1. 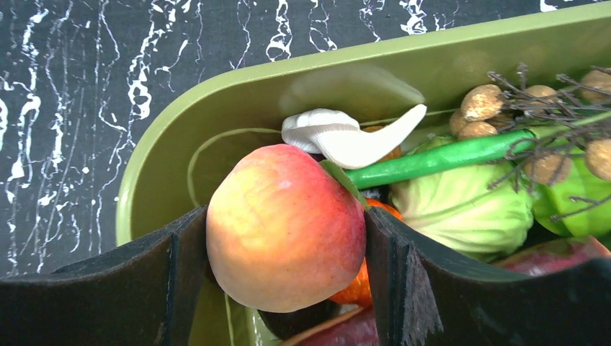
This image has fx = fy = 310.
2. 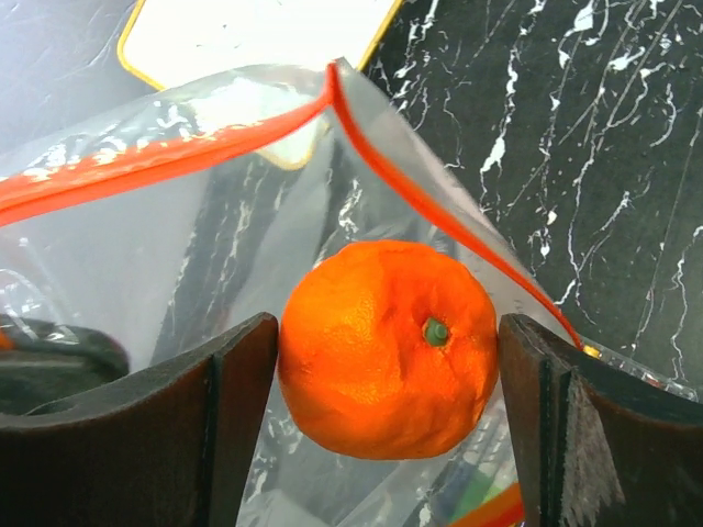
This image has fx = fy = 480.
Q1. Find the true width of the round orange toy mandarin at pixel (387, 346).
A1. 6.3 cm

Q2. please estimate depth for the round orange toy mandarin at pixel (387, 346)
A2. 12.2 cm

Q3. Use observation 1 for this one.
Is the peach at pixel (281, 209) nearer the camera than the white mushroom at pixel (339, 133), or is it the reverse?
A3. the peach

